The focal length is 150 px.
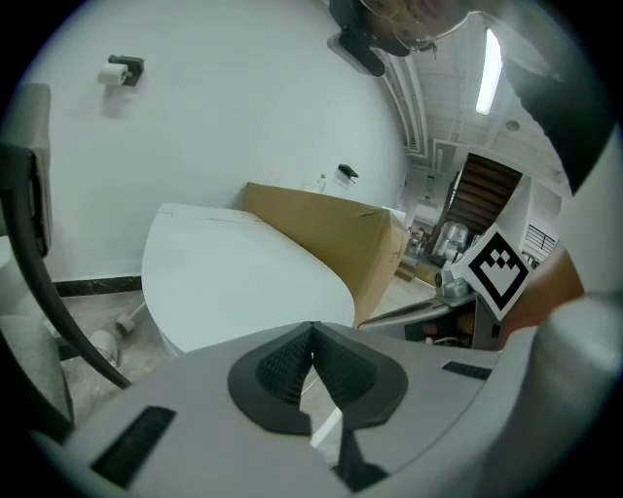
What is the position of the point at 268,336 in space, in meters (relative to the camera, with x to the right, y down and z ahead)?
(-0.027, 0.057, 0.088)

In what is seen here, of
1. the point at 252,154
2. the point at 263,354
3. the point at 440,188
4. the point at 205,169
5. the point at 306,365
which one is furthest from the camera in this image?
the point at 440,188

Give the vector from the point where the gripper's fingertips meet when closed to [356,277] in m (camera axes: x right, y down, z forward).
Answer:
(0.123, 0.021, 0.275)

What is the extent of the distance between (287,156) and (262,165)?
0.21 m

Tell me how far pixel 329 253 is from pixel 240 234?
0.26m

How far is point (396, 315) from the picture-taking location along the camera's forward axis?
146 millimetres

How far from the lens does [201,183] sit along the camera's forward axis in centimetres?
62.4

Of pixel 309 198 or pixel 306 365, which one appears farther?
pixel 309 198

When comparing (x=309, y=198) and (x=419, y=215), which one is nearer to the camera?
(x=309, y=198)

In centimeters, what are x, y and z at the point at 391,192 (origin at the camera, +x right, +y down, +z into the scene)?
(175.0, -122.4, 274.4)

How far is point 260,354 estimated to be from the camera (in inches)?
2.58

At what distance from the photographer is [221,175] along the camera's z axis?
67.9cm

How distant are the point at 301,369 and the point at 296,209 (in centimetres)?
48.4

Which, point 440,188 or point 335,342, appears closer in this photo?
point 335,342

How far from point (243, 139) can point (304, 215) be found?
2.078 ft

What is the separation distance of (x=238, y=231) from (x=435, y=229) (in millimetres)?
4583

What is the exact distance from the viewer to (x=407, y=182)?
339.9cm

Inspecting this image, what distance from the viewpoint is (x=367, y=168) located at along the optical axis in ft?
5.58

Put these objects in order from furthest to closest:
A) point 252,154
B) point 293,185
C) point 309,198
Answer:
point 293,185, point 252,154, point 309,198

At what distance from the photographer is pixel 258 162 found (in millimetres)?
792

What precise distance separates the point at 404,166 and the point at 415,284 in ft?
8.83

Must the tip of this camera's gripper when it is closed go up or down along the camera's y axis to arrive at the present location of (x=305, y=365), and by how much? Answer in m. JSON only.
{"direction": "down", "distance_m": 0.030}

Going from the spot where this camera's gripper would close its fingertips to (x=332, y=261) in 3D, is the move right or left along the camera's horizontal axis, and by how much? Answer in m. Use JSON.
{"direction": "right", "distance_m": 0.061}

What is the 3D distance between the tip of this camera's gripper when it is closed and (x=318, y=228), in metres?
0.36

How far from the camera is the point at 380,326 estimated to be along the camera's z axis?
139 mm

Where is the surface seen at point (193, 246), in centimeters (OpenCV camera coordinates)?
(-22.5, -0.7, 24.6)

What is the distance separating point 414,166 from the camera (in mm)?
3141
